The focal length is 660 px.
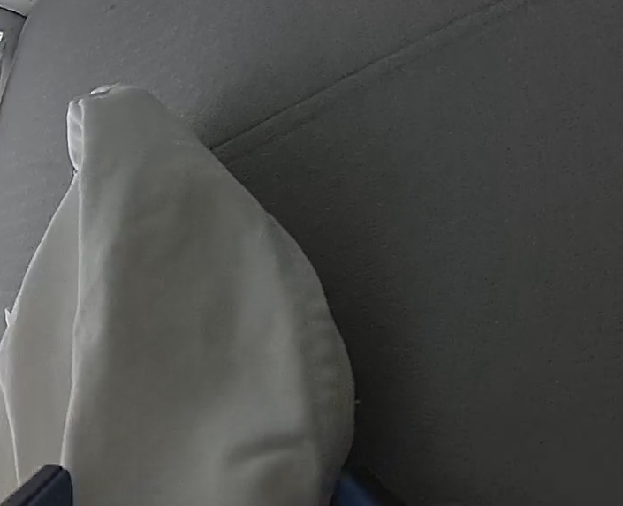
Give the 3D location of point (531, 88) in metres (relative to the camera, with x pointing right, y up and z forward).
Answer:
(0.058, 0.043, 0.162)

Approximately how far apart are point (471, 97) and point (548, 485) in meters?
0.103

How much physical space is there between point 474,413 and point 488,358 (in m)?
0.013

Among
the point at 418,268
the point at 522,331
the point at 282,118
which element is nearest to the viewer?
the point at 522,331

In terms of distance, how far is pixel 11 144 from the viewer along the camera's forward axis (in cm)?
50.4

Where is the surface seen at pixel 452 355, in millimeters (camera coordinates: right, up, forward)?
(35, -24, 158)

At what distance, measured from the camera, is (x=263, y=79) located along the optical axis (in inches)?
9.91

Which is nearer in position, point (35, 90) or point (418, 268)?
point (418, 268)

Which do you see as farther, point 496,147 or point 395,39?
point 395,39

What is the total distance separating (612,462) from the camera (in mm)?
121

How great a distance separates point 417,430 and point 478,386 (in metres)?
0.020

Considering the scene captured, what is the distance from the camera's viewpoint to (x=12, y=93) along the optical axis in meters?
0.547

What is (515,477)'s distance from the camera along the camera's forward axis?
136mm

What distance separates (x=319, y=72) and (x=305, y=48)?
0.017m

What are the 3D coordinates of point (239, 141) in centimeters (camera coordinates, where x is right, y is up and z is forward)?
(-2.7, 4.3, 25.0)

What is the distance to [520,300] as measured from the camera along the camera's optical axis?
0.149 meters

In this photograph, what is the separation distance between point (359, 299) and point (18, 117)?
16.95 inches

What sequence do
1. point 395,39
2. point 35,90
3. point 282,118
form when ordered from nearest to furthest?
point 395,39, point 282,118, point 35,90

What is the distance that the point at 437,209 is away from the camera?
0.174m

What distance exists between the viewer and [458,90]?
0.179 m

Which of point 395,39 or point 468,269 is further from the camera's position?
point 395,39

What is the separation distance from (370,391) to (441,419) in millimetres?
24

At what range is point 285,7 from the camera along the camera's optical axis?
0.254 metres
